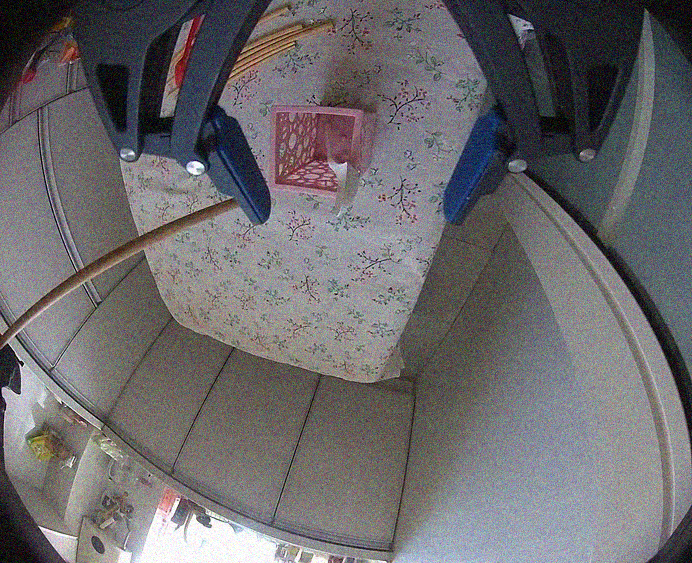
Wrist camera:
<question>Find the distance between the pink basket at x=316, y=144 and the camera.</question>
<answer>Depth: 26.2 cm.</answer>
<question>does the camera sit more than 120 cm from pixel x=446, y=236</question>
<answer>No</answer>
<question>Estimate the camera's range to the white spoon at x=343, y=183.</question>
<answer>Close to 16.6 cm.</answer>
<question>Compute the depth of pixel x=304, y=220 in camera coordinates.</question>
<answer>Its depth is about 33.7 cm.</answer>
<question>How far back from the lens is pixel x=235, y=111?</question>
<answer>Depth: 25.0 cm.</answer>
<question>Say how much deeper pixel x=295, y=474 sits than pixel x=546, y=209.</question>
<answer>Roughly 46.8 cm.</answer>
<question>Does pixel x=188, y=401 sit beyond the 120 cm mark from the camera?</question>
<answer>No</answer>
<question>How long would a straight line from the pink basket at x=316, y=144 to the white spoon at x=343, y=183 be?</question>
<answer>My estimate is 13.7 cm.</answer>
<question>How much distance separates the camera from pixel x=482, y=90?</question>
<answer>Its depth is about 19.5 cm.</answer>
